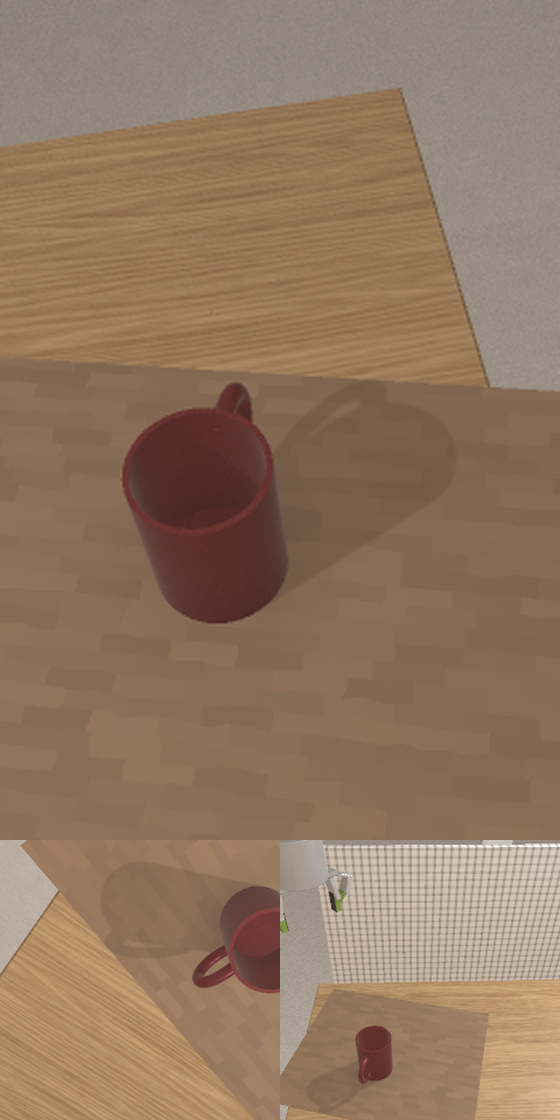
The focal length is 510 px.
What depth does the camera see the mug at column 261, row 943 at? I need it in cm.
45.6
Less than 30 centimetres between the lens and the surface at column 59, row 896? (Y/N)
N.
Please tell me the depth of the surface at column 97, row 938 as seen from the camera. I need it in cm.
47.0
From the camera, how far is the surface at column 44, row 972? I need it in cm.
48.5
